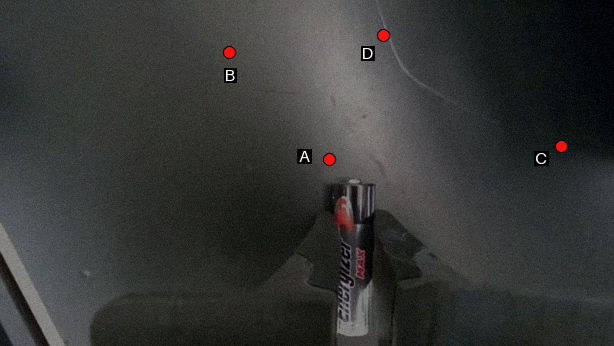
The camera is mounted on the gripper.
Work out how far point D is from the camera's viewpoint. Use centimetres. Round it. 10 centimeters.
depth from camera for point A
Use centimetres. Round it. 10 centimeters.
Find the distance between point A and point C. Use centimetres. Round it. 8 centimeters.
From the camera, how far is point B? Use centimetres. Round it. 10 centimeters.
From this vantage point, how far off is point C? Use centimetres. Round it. 11 centimeters.
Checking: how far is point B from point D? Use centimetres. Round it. 5 centimeters.
